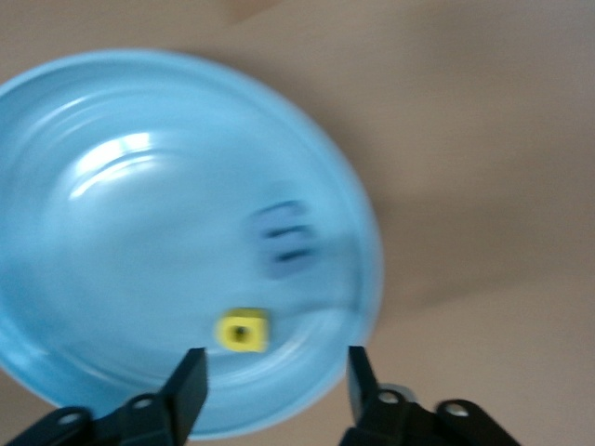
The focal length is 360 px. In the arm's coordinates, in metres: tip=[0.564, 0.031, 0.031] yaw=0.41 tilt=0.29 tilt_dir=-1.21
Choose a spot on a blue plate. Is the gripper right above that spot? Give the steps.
Blue plate: at (112, 232)
Spot straight below the gripper: (281, 320)
Gap right in the picture: about -0.082 m
Gap up in the picture: about 0.051 m
Picture right, in the arm's axes = (cos(yaw), sin(yaw)) = (cos(0.41), sin(0.41)) = (0.917, 0.399)
Picture up, in the arm's axes = (-sin(yaw), cos(yaw)) = (-0.399, 0.917)
Move = gap right * picture right + gap up * picture up = -0.082 * (0.917, 0.399) + 0.051 * (-0.399, 0.917) = (-0.096, 0.014) m
New position = tip + move = (0.564, 0.031) + (-0.096, 0.014) = (0.468, 0.045) m
Length of the move = sqrt((-0.096)^2 + 0.014^2) = 0.097 m
Lined up (within 0.02 m)? 0.097 >= 0.02, so no
